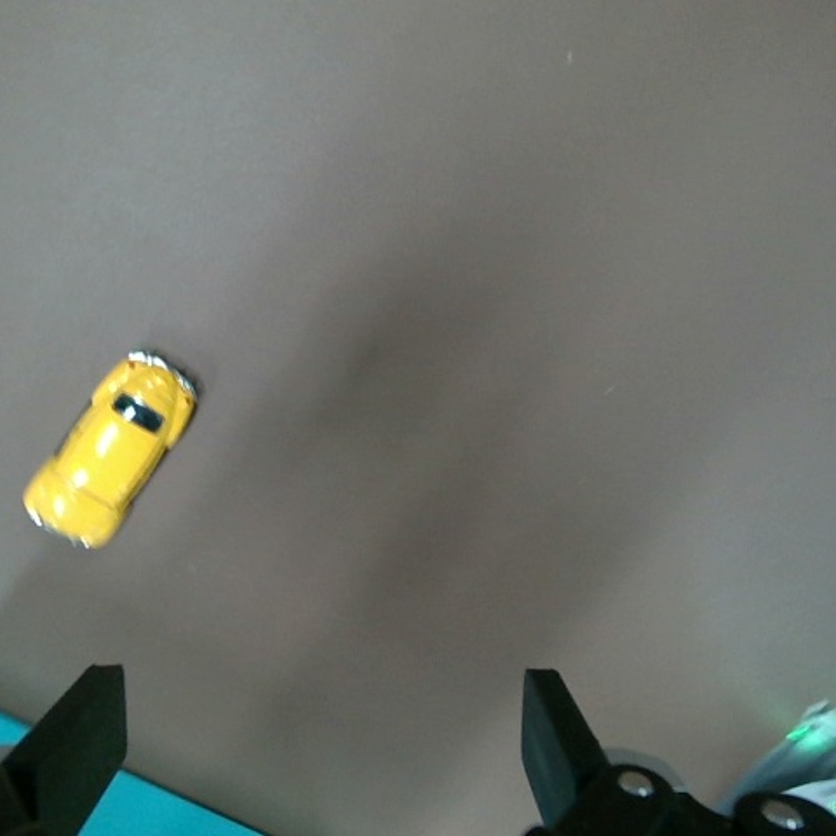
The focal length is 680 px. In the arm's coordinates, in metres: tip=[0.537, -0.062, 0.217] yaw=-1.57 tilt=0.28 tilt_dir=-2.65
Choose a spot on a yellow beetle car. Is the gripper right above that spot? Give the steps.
Yellow beetle car: at (79, 497)
Going straight down, the gripper lands at: (296, 409)
Error right in the picture ≈ -0.112 m
Error up in the picture ≈ -0.031 m
Picture right, in the arm's axes = (cos(yaw), sin(yaw)) = (cos(-1.57), sin(-1.57)) = (0.001, -1.000)
Picture up, in the arm's axes = (-sin(yaw), cos(yaw)) = (1.000, 0.001)
Move = error right · picture right + error up · picture up = -0.112 · (0.001, -1.000) + (-0.031) · (1.000, 0.001) = (-0.031, 0.112) m
Target = tip + move = (0.537, -0.062) + (-0.031, 0.112) = (0.506, 0.050) m
Distance to move = √((-0.031)² + 0.112²) = 0.116 m
Lined up (within 0.02 m)? 0.116 ≥ 0.02, so no
